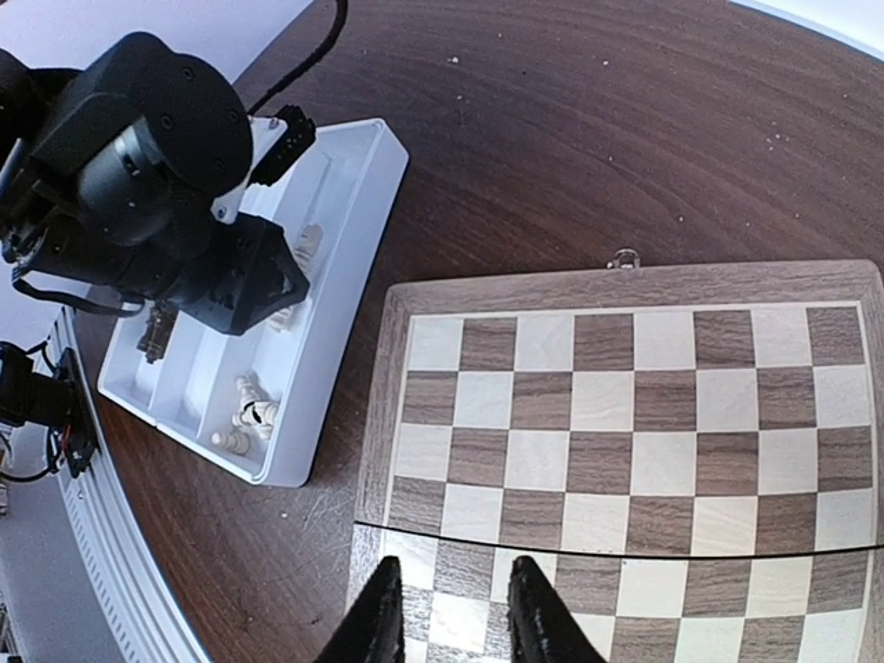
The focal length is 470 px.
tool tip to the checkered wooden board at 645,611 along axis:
0.045m
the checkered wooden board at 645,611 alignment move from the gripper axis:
0.087m to the right, then 0.100m down
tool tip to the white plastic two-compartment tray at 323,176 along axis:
0.340m
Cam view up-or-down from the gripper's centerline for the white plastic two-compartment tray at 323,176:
up
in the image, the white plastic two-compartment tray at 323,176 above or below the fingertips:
above
